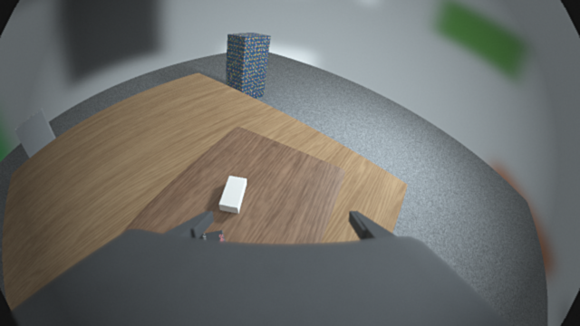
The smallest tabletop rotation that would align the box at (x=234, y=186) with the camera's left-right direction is 86°.
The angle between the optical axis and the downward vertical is 47°.
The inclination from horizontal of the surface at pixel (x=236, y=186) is 0°.
